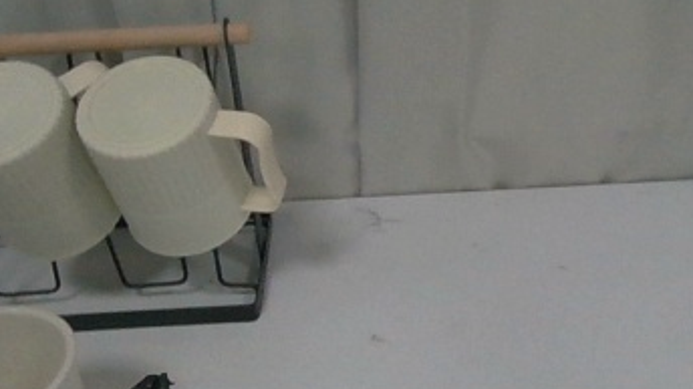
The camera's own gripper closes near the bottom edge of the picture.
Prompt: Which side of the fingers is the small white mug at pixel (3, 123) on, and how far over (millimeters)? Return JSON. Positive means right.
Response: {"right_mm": -215}

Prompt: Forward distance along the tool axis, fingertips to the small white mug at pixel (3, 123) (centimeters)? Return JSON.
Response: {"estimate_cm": 29.7}

